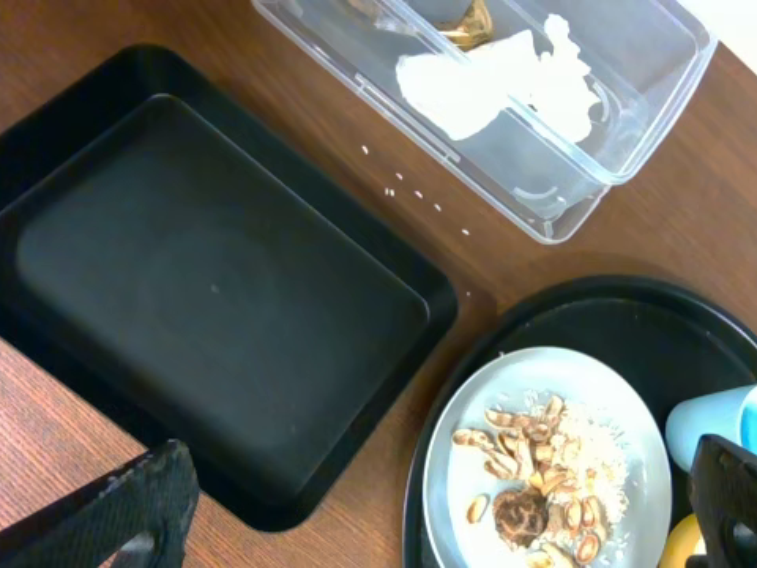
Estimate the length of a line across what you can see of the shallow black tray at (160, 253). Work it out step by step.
True size ≈ 27.4 cm
Edge pixels: (7, 133), (378, 419)
Size in pixels = √((378 - 7)² + (419 - 133)²) = 468 px
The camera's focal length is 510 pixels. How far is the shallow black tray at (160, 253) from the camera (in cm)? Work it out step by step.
Depth = focal length × true size / size in pixels = 510 × 27.4 / 468 = 29.9 cm
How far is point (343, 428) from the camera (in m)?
0.335
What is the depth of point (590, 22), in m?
0.442
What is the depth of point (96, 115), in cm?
32.8
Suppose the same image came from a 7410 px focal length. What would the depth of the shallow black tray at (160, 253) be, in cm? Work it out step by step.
Depth = focal length × true size / size in pixels = 7410 × 27.4 / 468 = 433.8 cm
